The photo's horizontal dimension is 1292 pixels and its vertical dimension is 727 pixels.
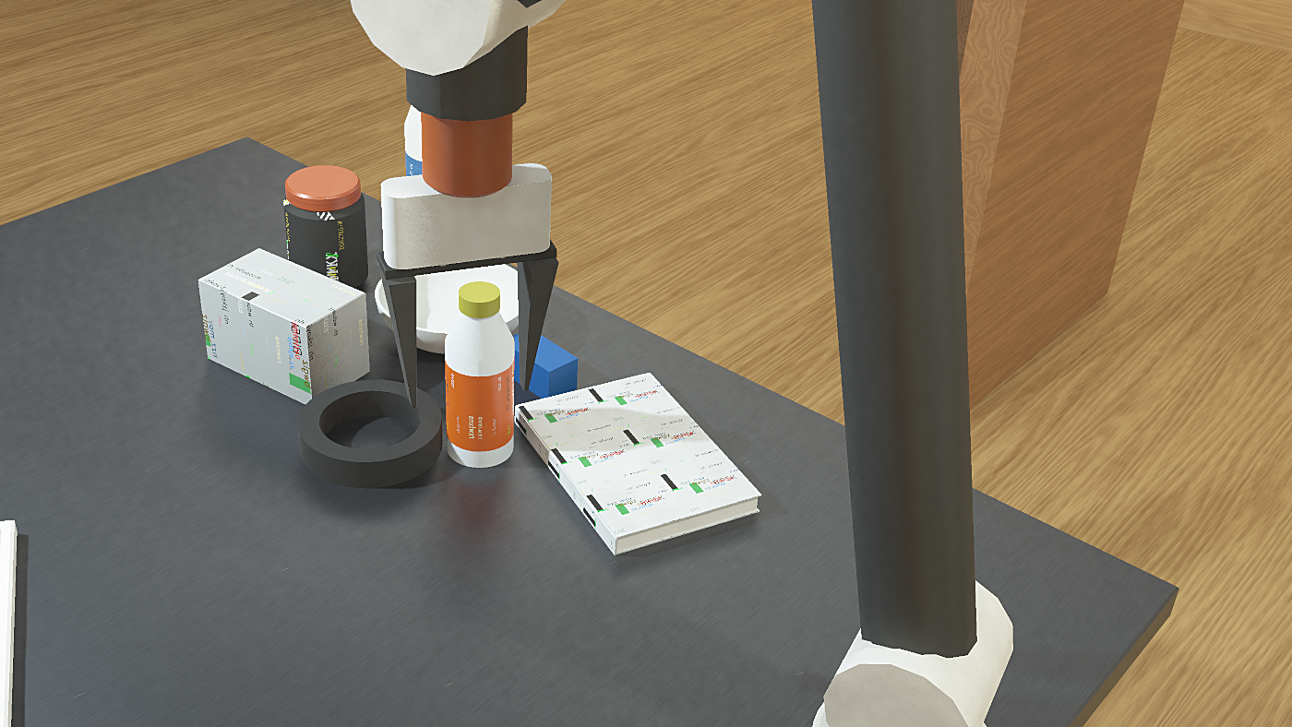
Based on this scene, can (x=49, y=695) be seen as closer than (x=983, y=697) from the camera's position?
No

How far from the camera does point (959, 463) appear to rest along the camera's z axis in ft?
2.455

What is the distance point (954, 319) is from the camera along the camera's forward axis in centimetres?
71.1

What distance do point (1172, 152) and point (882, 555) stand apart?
2908mm

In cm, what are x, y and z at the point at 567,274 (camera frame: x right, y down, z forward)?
(-14.8, -16.7, 278.3)

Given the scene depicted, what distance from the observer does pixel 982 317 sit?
235.1cm

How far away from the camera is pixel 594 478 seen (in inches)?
43.03

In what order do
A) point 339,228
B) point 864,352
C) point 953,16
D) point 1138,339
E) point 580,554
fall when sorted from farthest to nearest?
point 1138,339 → point 339,228 → point 580,554 → point 864,352 → point 953,16

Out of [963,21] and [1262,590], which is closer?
[1262,590]

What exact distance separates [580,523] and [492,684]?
170 millimetres

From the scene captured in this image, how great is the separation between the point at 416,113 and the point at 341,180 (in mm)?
87

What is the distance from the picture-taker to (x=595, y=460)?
1.111 m

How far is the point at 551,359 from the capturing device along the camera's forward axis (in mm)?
1197

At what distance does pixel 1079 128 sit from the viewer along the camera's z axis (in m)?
2.360

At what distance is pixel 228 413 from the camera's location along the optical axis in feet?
3.810

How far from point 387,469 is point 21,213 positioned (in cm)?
207.2

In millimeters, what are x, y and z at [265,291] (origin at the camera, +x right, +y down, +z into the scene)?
(-300, -56, 1171)
